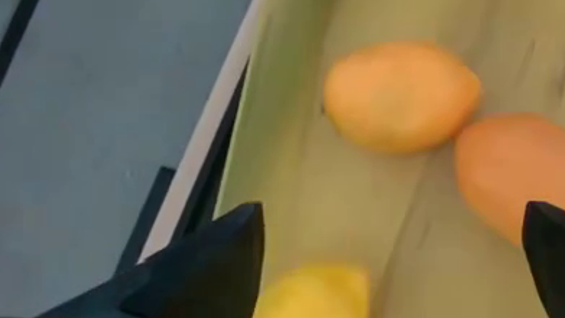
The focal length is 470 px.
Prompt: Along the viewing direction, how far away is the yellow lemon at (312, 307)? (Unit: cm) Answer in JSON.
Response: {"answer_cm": 21.9}

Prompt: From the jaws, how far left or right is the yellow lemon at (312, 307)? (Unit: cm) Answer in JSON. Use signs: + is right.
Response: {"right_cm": -2.8}

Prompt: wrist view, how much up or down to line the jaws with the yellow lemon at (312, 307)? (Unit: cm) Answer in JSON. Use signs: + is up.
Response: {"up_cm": -9.0}

